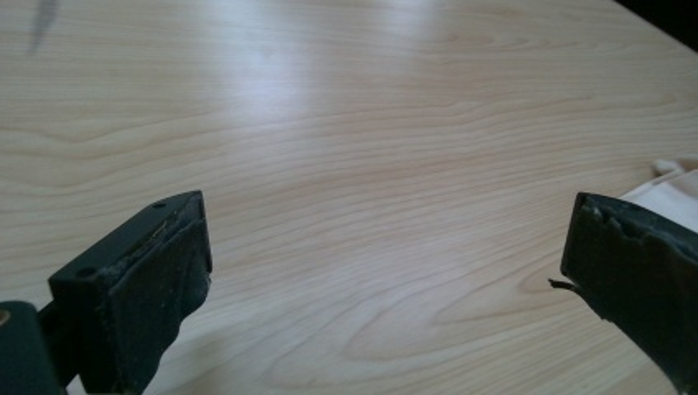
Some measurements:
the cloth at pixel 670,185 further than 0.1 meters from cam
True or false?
True
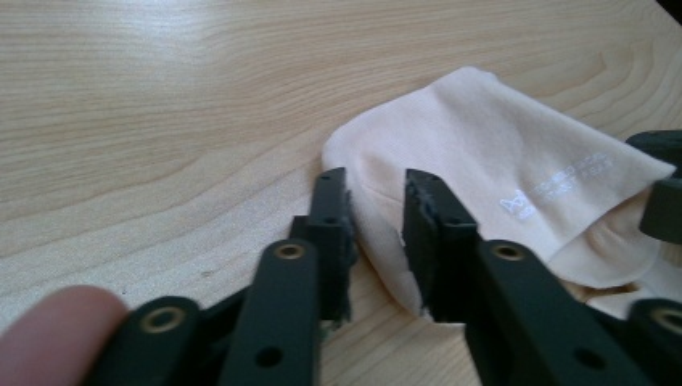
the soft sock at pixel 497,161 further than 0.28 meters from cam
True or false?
False
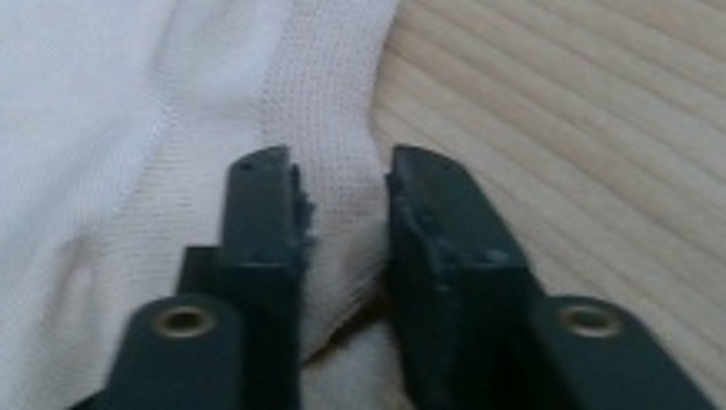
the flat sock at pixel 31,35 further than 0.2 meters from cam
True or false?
False
